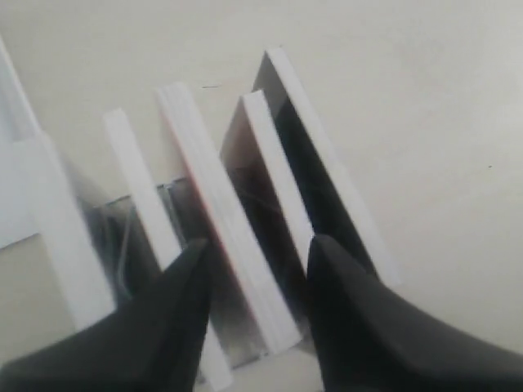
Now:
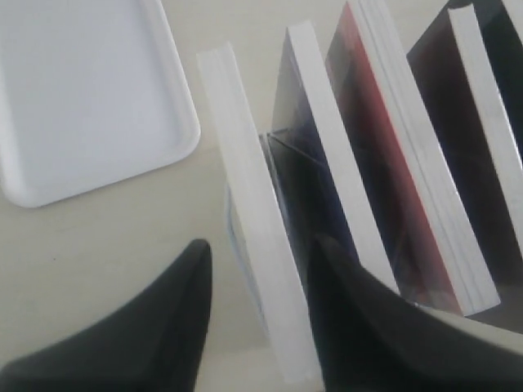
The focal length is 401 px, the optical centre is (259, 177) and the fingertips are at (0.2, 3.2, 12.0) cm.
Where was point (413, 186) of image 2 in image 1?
[225, 253]
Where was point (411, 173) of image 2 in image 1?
[222, 240]
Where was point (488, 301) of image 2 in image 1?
[292, 340]
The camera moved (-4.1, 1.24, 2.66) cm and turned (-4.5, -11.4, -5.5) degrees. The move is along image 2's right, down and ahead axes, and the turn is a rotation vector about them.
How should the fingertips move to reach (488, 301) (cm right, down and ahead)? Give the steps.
Same point in image 1: (292, 340)
Lens distortion: small
Without the rotation = (292, 340) rotated by (4.5, 11.4, 5.5) degrees = (358, 315)
Shift in x = 358 − 488 = -130 px
Pixels from centre = 358 − 259 = 99 px
Depth = (focal length × move right − pixels from centre × move ahead) / shift = (401 × (-4.1) − 99 × 2.66) / (-130) = (-1644.1 − 263.34) / (-130) = -1907.44 / (-130) = 14.7 cm
Right of the camera = (x − centre x) × depth / focal length = (488 − 259) × 14.7 / 401 = 8.4 cm
Down from the camera = (y − centre y) × depth / focal length = (301 − 177) × 14.7 / 401 = 4.5 cm
From the fingertips = (right, down, depth) − fingertips = (8.4, 4.5, 14.7) − (0.2, 3.2, 12.0) = (8.2, 1.3, 2.7) cm
Would the fingertips close on that exact spot? no
